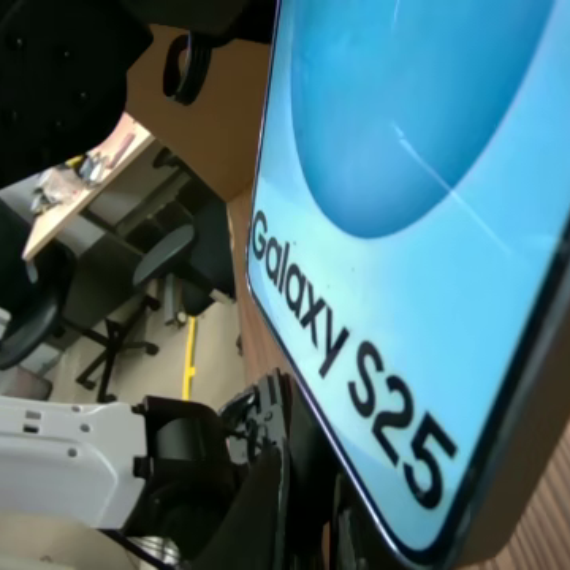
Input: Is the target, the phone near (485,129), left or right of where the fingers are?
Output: Easy: right.
